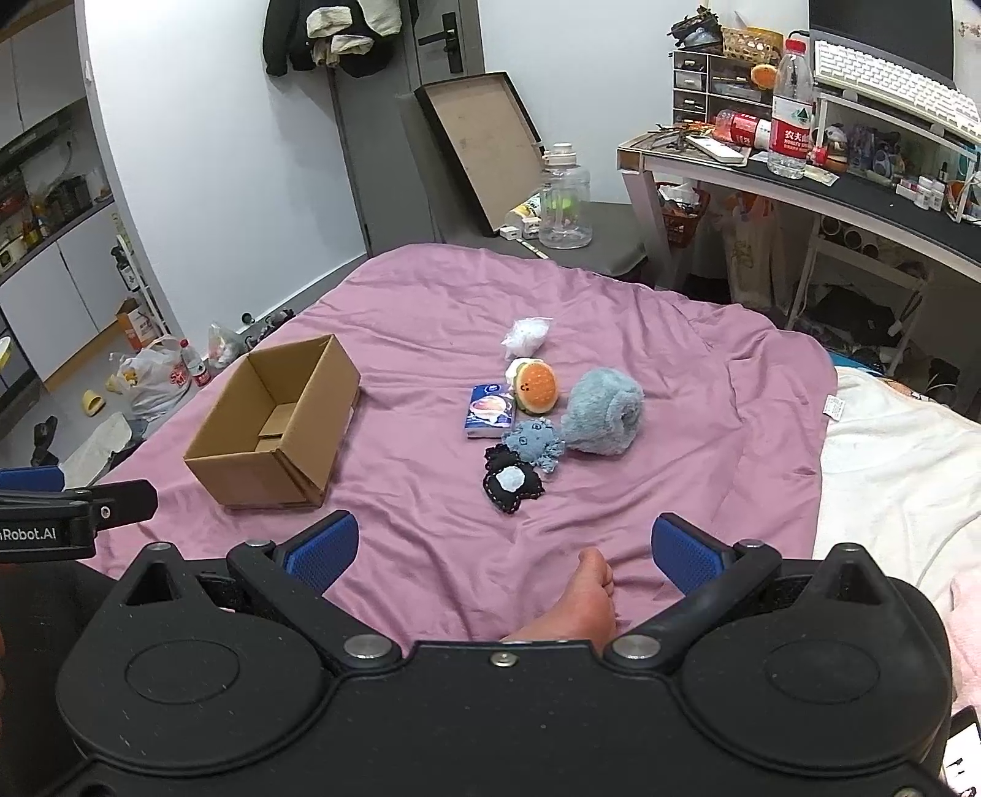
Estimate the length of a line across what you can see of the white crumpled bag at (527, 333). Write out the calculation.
True size ≈ 7.1 cm
Edges: (510, 360), (539, 317)
Size in pixels = sqrt((539 - 510)^2 + (360 - 317)^2) = 52 px
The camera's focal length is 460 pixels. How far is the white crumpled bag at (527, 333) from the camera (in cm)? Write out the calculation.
Distance = focal length * true size / size in pixels = 460 * 7.1 / 52 = 62.8 cm
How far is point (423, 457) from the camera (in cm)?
49.9
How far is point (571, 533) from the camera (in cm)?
41.3
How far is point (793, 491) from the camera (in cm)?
39.9
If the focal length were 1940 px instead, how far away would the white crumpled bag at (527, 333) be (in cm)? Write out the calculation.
Distance = focal length * true size / size in pixels = 1940 * 7.1 / 52 = 264.9 cm
